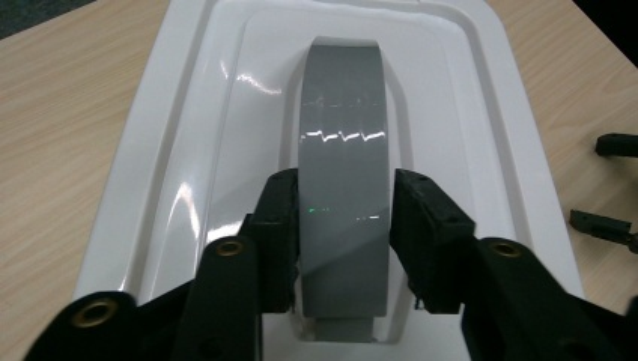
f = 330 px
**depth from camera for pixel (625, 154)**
It's 30.4 centimeters away.

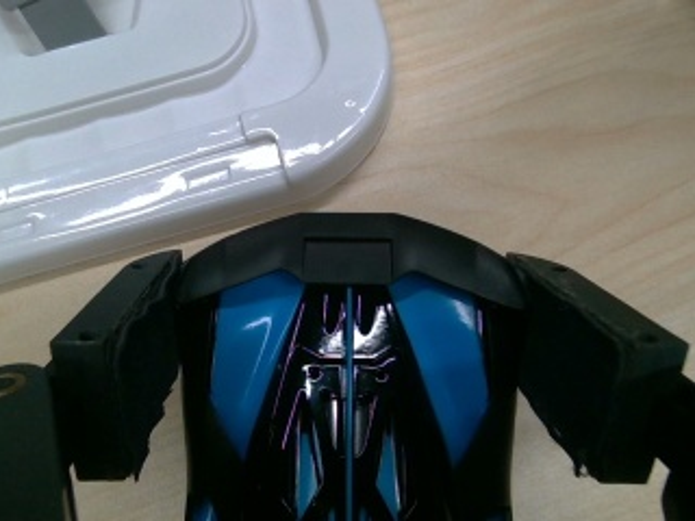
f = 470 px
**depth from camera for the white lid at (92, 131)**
It's 12.5 centimeters away.

